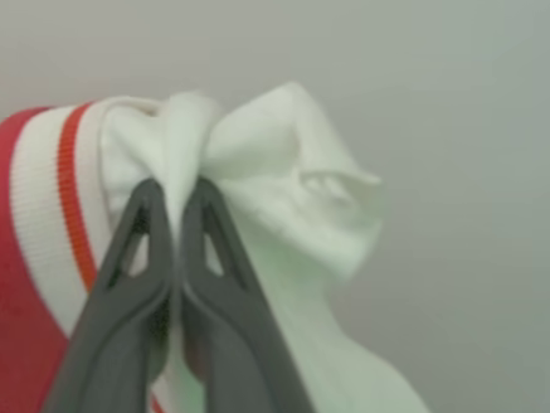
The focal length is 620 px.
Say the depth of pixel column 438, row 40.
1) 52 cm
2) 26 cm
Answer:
2
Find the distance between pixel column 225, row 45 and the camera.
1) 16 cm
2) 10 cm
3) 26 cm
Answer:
3
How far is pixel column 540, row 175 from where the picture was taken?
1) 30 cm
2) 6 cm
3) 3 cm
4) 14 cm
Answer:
1
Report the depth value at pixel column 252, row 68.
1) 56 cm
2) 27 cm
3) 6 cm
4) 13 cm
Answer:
2
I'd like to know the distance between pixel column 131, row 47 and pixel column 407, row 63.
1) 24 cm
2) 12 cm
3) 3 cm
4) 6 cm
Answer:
2
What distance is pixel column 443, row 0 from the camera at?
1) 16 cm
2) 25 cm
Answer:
2
